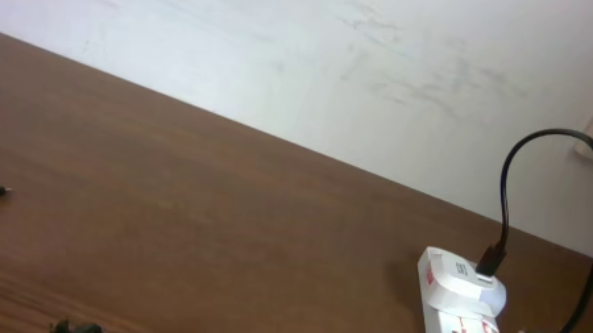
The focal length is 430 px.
**Which of these two is further from the camera: the spot at pixel (556, 205), the spot at pixel (252, 234)?**
the spot at pixel (556, 205)

**Which of these two is further from the camera: the spot at pixel (293, 138), the spot at pixel (257, 263)?**
the spot at pixel (293, 138)

**Which of these two is further from the camera: the spot at pixel (555, 324), the spot at pixel (297, 70)?**
the spot at pixel (297, 70)

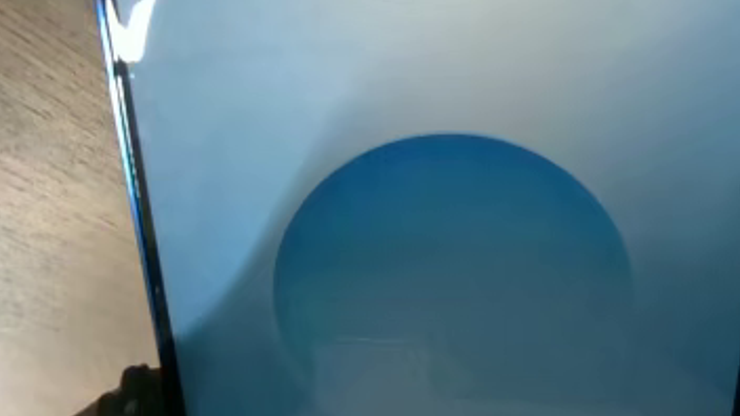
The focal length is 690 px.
**Which of these two is further from the camera: the spot at pixel (120, 396), the spot at pixel (78, 236)?**
the spot at pixel (78, 236)

**Which of these two is further from the camera: the spot at pixel (9, 19), the spot at pixel (217, 354)?**
the spot at pixel (9, 19)

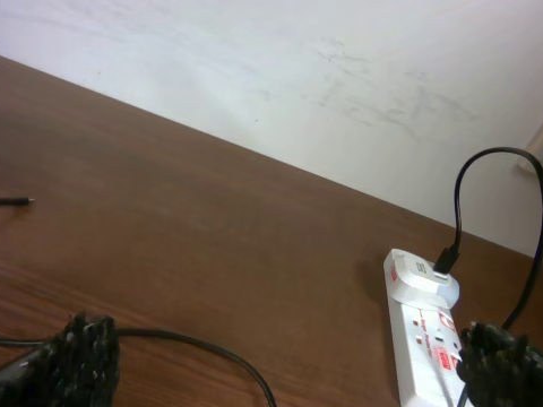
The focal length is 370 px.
**Which of these two is further from the camera: the spot at pixel (440, 369), the spot at pixel (361, 319)?**
the spot at pixel (361, 319)

**Which of these two is further from the camera: the spot at pixel (324, 239), the spot at pixel (66, 388)?**
the spot at pixel (324, 239)

